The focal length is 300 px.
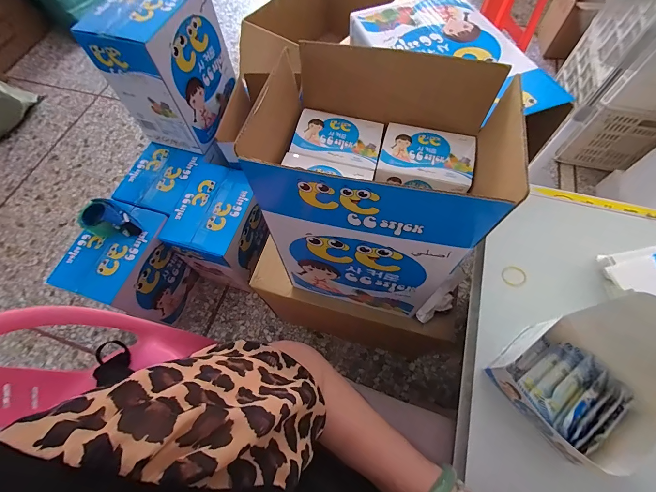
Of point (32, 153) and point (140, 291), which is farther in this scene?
point (32, 153)

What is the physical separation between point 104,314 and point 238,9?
91.41 inches

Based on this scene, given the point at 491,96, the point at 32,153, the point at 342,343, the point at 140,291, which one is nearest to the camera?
the point at 491,96

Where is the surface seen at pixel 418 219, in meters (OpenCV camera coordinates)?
(0.109, -0.032, 0.367)

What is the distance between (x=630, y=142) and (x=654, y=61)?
347 millimetres

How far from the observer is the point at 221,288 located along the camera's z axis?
47.10 inches

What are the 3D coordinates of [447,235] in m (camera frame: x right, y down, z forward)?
(0.147, -0.013, 0.376)

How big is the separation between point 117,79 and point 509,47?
0.99 metres

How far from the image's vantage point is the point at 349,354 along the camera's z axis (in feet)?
3.52

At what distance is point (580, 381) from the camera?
39.7cm

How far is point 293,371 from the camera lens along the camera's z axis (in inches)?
11.67

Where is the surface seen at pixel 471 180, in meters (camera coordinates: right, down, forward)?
(0.212, -0.098, 0.451)

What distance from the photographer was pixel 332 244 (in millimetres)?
471

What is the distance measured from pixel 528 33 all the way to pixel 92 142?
7.517 ft

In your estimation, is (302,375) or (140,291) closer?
(302,375)

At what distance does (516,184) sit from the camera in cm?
32.6

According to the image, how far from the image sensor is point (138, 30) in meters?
0.72

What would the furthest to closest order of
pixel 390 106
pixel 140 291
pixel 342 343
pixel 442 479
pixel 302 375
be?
pixel 342 343 → pixel 140 291 → pixel 390 106 → pixel 442 479 → pixel 302 375

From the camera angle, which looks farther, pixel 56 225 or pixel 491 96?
pixel 56 225

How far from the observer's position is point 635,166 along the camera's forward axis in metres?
1.15

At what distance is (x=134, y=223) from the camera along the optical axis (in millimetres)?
860

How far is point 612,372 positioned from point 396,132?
43.7 centimetres

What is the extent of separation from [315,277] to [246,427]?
472mm
